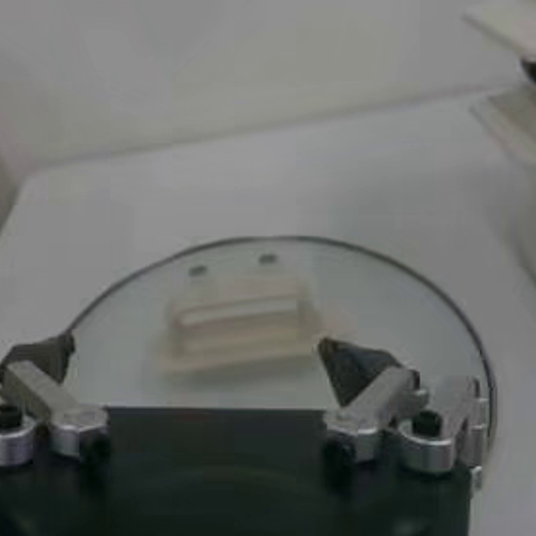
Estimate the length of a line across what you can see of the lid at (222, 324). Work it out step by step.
Physical size: about 27.1 cm
Opposite edges: (74, 324), (469, 324)
Size in pixels = 469 - 74 = 395 px
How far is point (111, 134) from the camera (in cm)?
71.4
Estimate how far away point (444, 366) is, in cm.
37.4
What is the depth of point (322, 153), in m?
0.626
